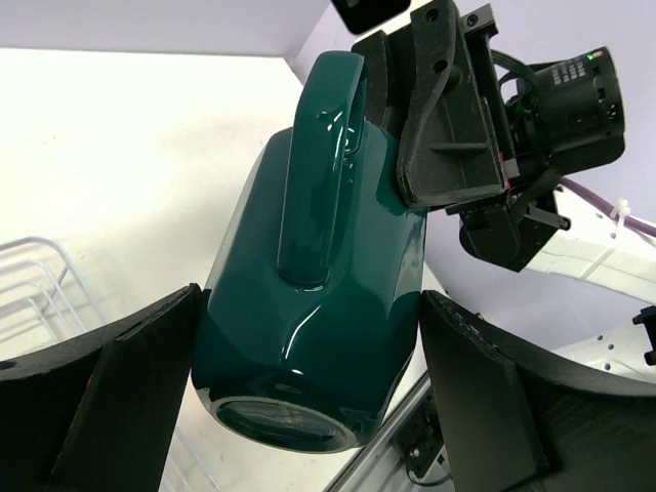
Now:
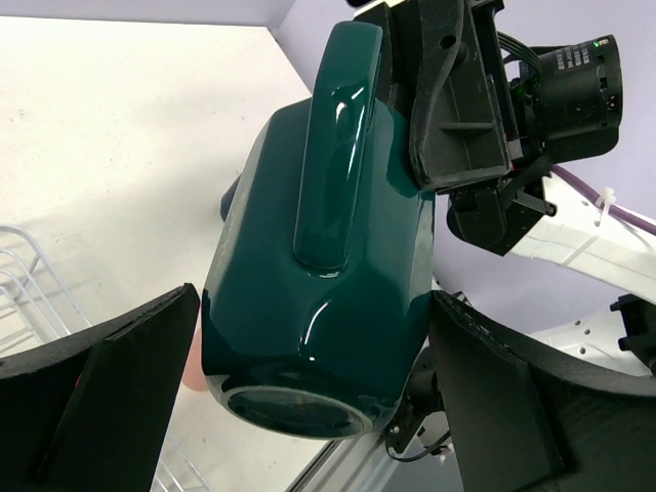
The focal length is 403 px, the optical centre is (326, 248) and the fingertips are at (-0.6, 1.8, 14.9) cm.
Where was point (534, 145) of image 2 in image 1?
[539, 158]
